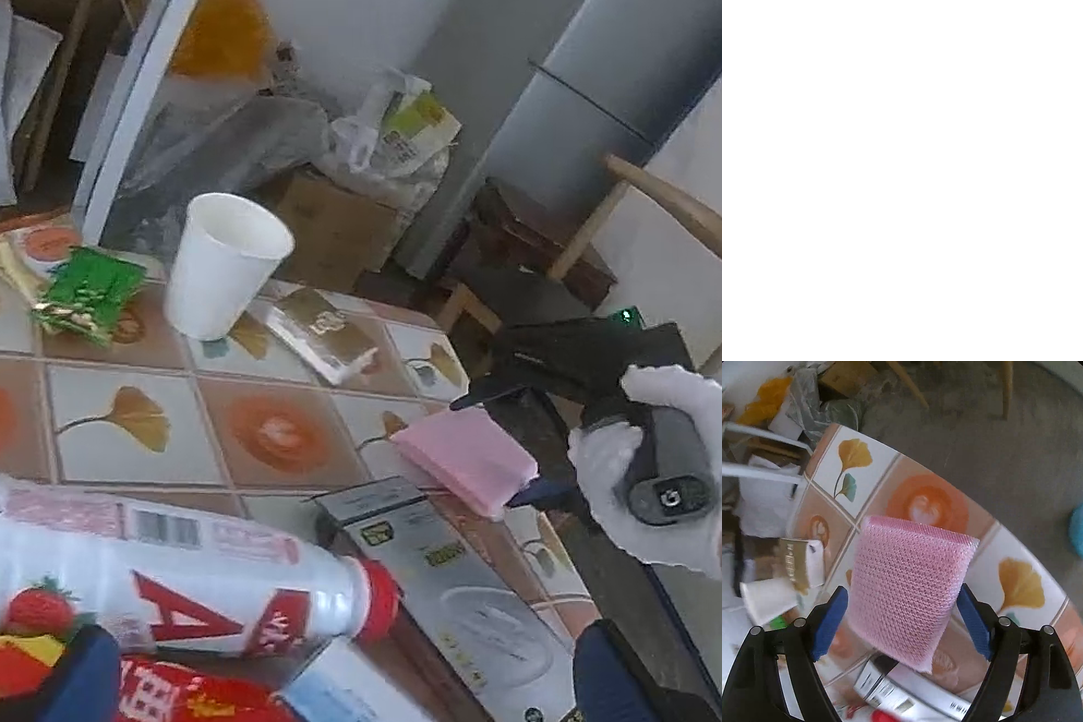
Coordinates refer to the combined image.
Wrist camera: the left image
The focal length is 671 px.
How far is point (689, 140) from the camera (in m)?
1.530
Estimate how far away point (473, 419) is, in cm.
50.0
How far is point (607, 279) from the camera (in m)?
1.431
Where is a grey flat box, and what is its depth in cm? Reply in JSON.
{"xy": [456, 616], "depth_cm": 33.9}
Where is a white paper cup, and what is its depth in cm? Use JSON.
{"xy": [227, 267], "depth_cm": 40.6}
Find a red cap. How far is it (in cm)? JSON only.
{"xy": [379, 599], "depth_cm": 30.2}
